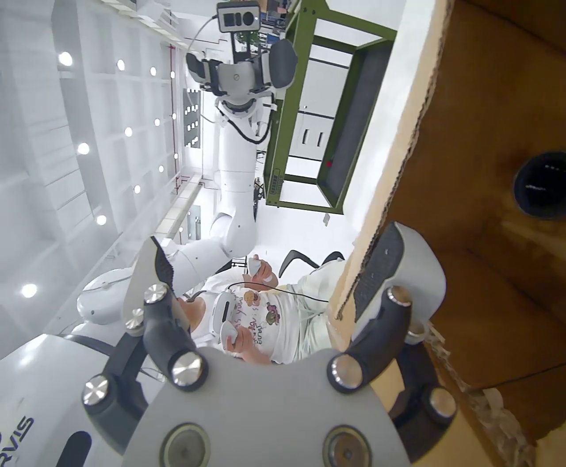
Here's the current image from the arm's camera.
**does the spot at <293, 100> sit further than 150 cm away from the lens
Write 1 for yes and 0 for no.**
0

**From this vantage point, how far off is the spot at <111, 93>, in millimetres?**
4523 mm

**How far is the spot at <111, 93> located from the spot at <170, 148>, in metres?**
2.328 m

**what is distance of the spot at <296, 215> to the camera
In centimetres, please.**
308.6 cm

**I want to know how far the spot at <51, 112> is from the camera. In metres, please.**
3.417 m

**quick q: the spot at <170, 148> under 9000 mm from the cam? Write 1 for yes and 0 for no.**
1

